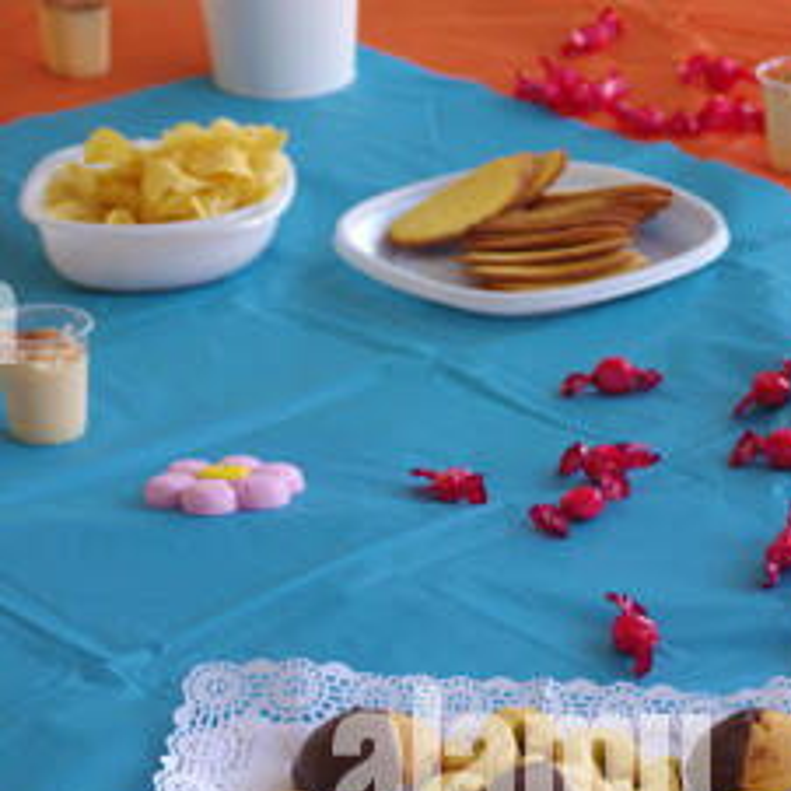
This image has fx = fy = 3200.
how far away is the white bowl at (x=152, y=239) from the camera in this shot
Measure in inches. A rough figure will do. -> Depth: 65 in.
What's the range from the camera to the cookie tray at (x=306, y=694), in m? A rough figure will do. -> It's roughly 1.31 m from the lens.
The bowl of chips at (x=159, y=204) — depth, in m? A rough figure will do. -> Depth: 1.65 m.
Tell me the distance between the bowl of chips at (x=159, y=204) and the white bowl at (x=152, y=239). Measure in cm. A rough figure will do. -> That's roughly 2 cm.
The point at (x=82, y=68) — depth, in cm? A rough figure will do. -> Close to 202 cm.
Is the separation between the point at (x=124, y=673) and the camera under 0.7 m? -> no
